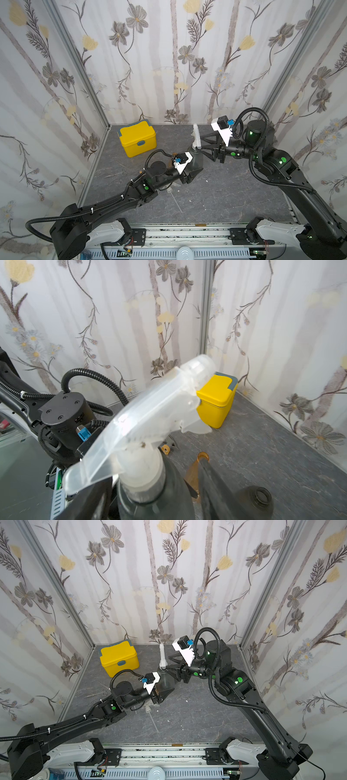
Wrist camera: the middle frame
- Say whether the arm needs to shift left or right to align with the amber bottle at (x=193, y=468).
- To line up with the amber bottle at (x=193, y=468), the gripper must shift right.
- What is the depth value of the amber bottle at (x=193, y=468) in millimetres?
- Looking through the camera, the amber bottle at (x=193, y=468) is about 84 millimetres away.
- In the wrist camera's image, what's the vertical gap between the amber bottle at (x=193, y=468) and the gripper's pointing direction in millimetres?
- Viewed through the wrist-mounted camera, the amber bottle at (x=193, y=468) is displaced vertically from the gripper's boresight by 11 millimetres up.
